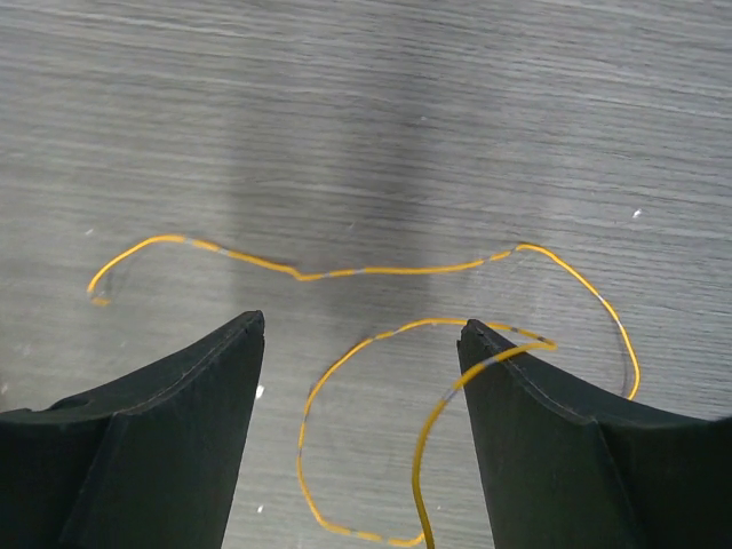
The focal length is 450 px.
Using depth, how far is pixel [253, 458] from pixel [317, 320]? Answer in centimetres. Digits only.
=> 7.4
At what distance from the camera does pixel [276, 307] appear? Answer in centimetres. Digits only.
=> 18.6
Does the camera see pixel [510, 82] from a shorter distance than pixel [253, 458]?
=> Yes
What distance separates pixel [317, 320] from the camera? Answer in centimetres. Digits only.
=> 18.8
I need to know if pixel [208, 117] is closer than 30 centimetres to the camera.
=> Yes
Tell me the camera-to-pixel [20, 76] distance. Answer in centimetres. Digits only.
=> 16.5
